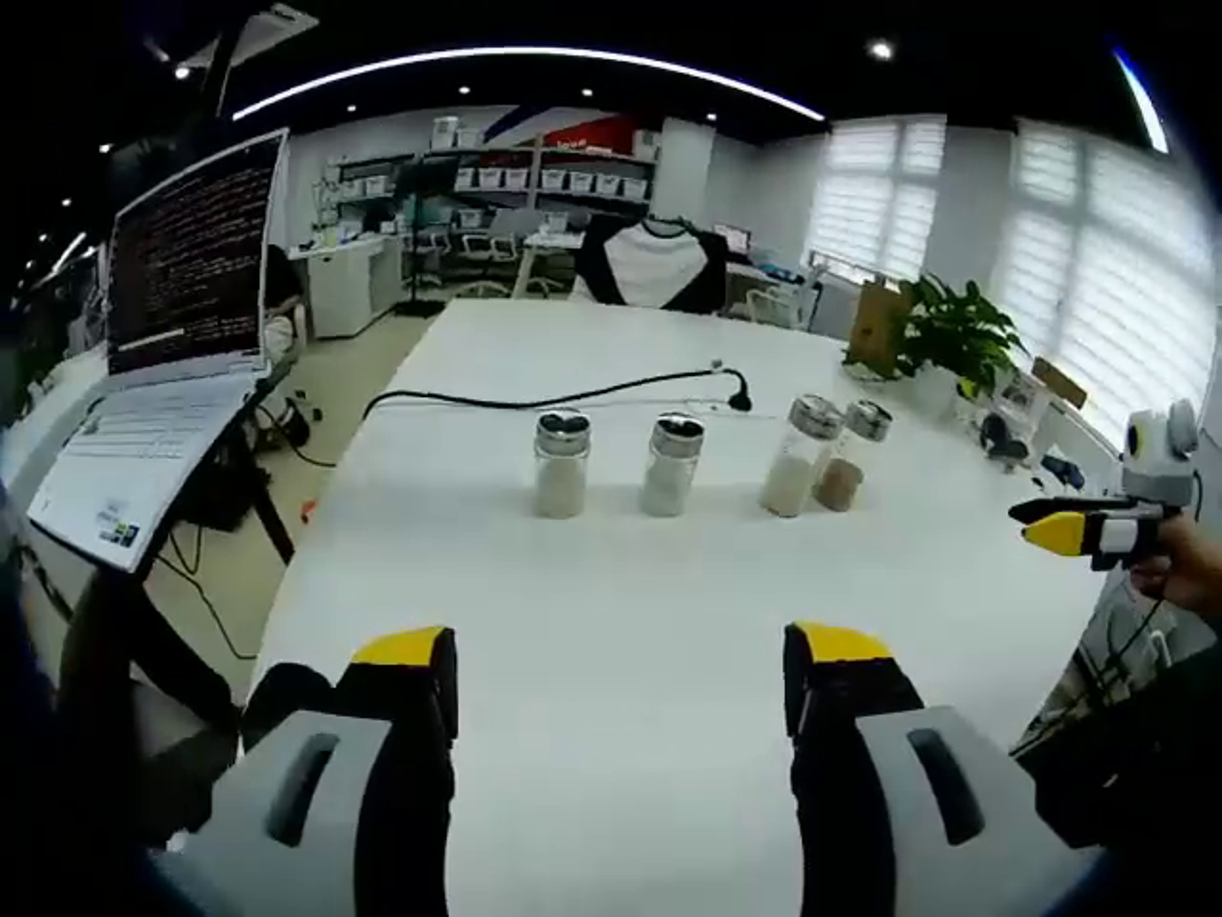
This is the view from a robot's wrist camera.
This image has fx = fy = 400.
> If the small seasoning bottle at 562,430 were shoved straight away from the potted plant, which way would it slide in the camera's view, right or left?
left
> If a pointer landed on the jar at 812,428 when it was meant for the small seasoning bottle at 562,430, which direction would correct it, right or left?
left
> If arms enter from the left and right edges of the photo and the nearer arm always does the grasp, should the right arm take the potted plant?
yes
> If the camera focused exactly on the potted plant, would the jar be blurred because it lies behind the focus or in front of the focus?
in front of the focus
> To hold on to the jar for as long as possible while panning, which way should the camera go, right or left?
right
